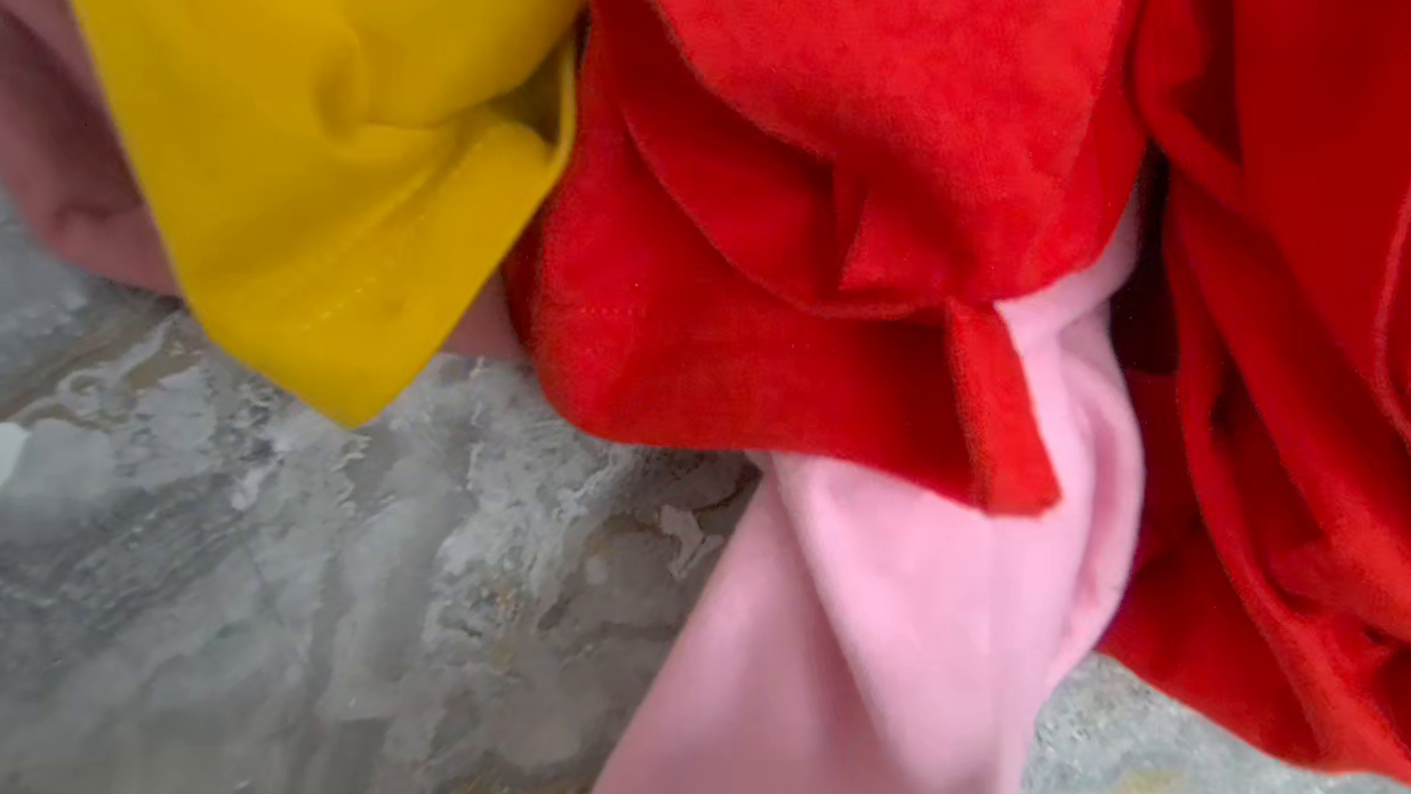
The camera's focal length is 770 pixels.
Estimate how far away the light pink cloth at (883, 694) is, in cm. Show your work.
True span ≈ 5.4 cm
Endpoints: (703, 596), (1021, 770)
Apparent span = √((1021 - 703)² + (770 - 596)²) = 362 px
Depth = focal length · true span / apparent span = 770 · 5.4 / 362 = 11.5 cm
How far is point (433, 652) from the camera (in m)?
0.143
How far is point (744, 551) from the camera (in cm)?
12.2
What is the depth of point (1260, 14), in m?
0.106
